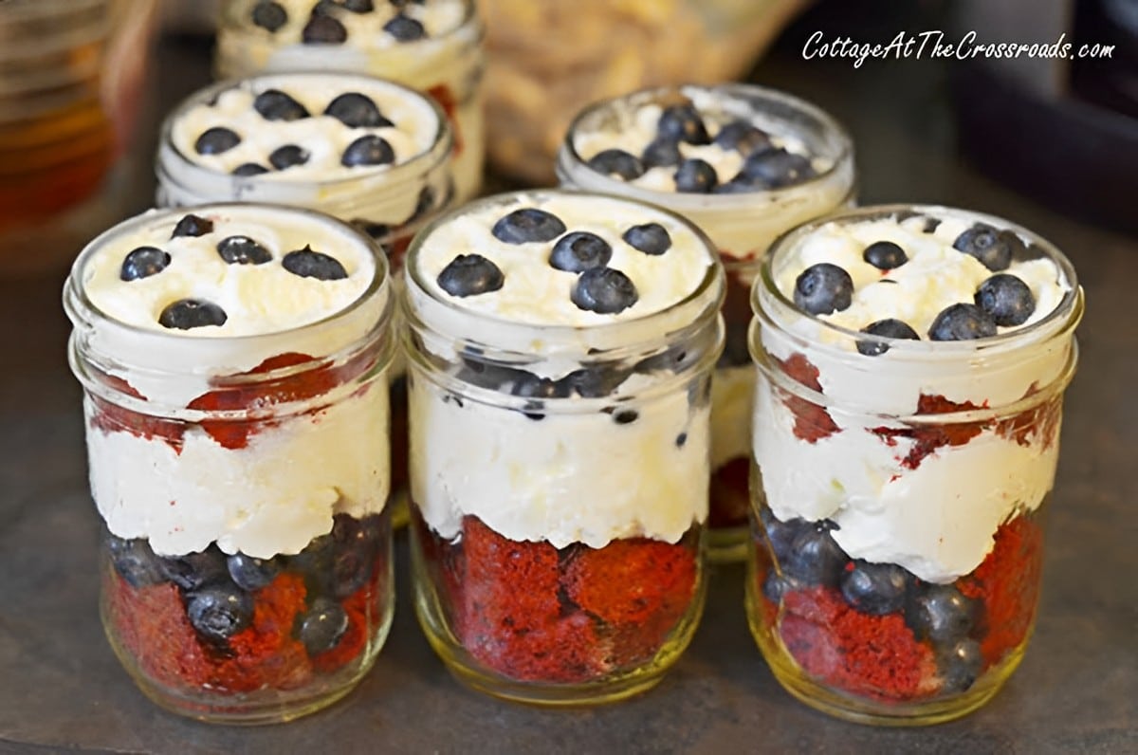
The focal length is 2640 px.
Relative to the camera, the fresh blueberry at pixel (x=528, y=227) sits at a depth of 59.4 cm.
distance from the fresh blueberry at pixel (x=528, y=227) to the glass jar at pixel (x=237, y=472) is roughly 8.7 cm
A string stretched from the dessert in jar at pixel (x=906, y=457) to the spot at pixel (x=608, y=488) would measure 6.5 cm.
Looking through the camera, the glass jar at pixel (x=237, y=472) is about 56.6 cm away.
